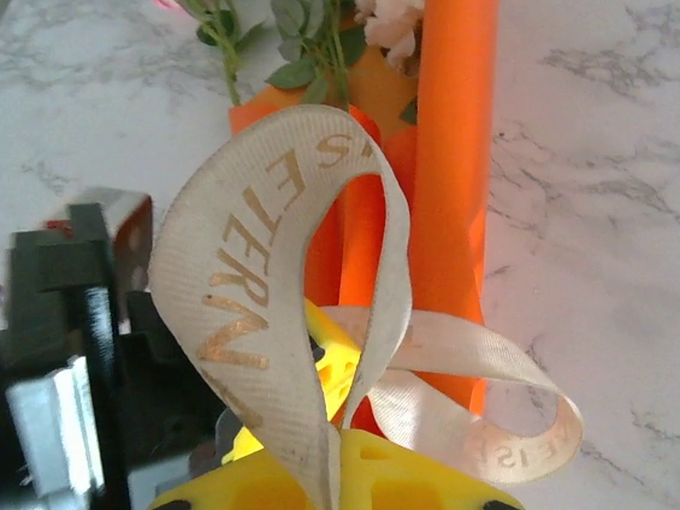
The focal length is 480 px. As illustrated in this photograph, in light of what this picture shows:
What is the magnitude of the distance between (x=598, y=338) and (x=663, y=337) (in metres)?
0.03

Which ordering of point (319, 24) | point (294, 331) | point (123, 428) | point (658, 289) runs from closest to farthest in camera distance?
point (294, 331)
point (123, 428)
point (658, 289)
point (319, 24)

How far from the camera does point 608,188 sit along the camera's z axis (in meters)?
0.26

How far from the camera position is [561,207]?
0.27 m

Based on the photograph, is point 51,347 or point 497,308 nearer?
point 51,347

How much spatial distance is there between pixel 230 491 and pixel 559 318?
0.746 ft

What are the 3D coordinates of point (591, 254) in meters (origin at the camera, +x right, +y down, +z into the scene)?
(0.136, 0.000, 0.256)

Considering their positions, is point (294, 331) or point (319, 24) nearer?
point (294, 331)

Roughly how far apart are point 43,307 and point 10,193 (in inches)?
16.19

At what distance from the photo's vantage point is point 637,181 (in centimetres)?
26.1

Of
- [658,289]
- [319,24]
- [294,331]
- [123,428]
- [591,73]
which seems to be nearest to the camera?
[294,331]

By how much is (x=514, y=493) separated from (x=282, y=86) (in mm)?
297

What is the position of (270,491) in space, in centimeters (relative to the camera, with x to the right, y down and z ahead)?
(-1.1, 3.6, 7.0)

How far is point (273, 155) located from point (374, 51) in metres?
0.29

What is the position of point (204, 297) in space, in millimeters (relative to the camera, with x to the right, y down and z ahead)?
(-20, 6, 70)

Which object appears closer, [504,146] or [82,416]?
[82,416]

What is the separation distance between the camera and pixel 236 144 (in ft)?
0.24

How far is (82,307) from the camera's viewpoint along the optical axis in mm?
100

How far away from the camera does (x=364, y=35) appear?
337 mm

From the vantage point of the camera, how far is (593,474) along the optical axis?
0.23m

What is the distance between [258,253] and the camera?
75mm

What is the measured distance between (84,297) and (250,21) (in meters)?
0.35

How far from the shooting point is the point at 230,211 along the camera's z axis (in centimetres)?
7.3
